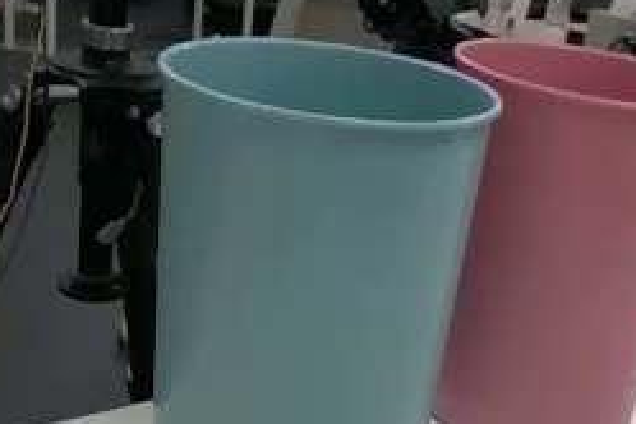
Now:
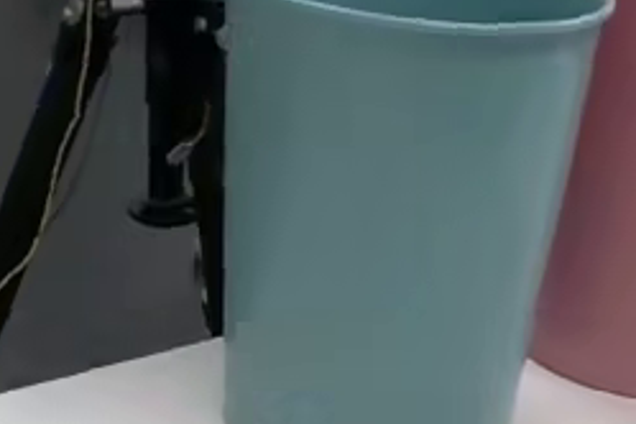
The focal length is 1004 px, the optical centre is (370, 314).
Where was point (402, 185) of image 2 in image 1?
[315, 259]
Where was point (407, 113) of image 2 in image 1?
[320, 197]
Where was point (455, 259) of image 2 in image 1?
[363, 325]
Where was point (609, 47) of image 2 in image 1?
[499, 143]
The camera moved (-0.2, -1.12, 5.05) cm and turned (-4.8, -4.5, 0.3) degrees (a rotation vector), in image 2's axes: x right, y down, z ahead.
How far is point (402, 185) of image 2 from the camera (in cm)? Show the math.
In image 1: (315, 259)
Lens distortion: small
Corrected for the turn = (315, 259) rotated by (4.8, 4.5, -0.3) degrees = (393, 174)
Disparity in y = 174 - 185 = -11 px
Pixels from centre = 174 - 314 = -140 px
Depth = (focal length · move down - pixels from centre · move ahead) / disparity = (1004 · (-1.12) - (-140) · 5.05) / (-11) = (-1124.48 - (-707)) / (-11) = -417.48 / (-11) = 38.0 cm
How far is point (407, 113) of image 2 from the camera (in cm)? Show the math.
In image 1: (320, 197)
Lens distortion: small
Corrected for the turn = (320, 197) rotated by (4.8, 4.5, -0.3) degrees = (398, 111)
Disparity in x = 398 - 407 = -9 px, too small to triangulate
Depth by eye ≈ 36.3 cm
